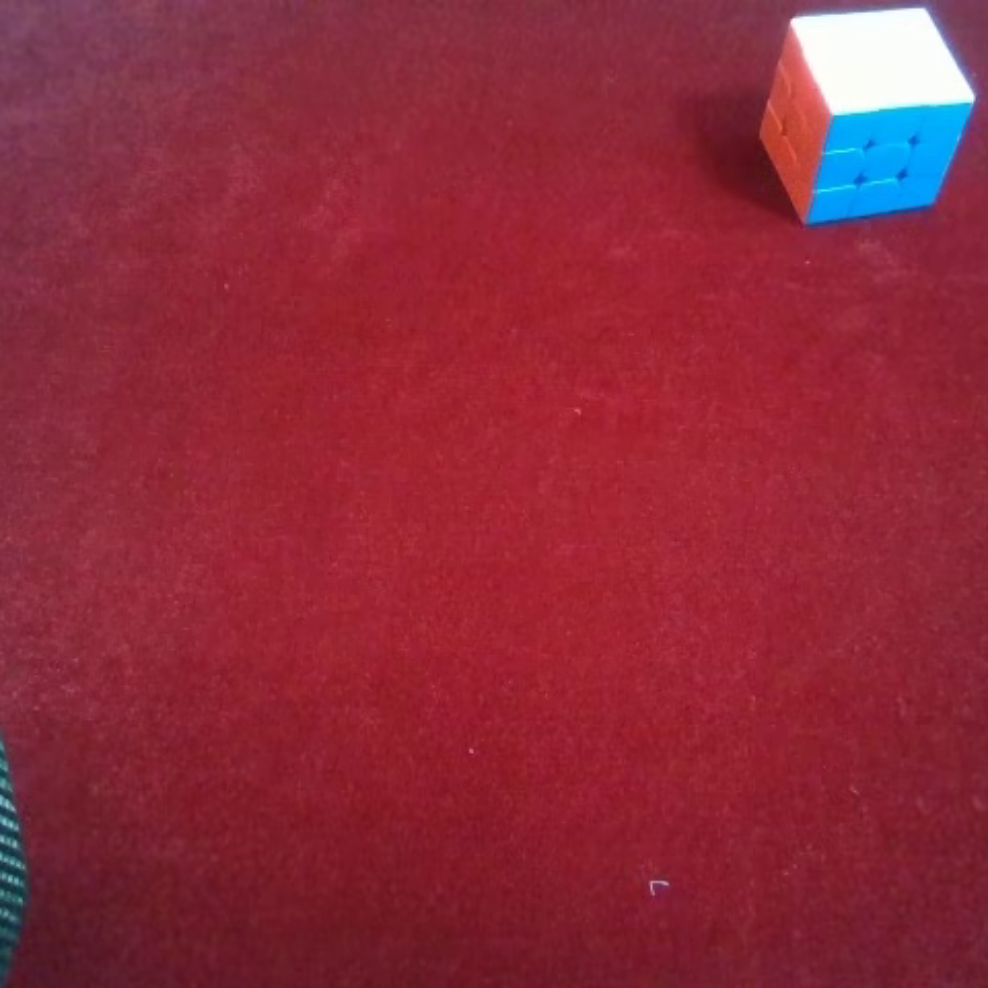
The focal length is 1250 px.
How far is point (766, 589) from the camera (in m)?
0.414
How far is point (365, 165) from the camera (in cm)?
51.8
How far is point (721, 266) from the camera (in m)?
0.494
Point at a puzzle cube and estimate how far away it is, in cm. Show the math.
Position in the image: (869, 103)
Edge pixels: (761, 122), (971, 109)
Size in pixels = √((971 − 761)² + (122 − 109)²) = 210 px
Actual size ≈ 8.4 cm
Depth = focal length × actual size / size in pixels = 1250 × 8.4 / 210 = 50.0 cm
